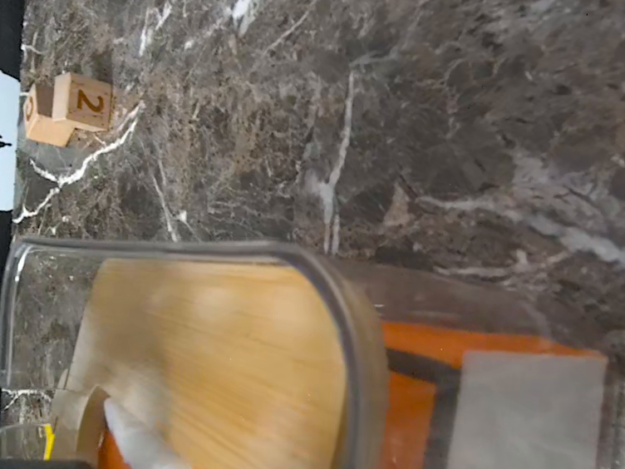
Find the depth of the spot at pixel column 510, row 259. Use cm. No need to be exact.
~18 centimetres
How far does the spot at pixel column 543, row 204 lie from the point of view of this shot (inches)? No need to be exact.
~7 inches
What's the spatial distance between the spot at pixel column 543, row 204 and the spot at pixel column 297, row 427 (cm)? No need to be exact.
~11 centimetres
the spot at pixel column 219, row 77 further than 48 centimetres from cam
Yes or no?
No
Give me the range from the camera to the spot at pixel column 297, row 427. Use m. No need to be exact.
~0.09 metres
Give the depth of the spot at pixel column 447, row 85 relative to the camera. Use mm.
~203 millimetres
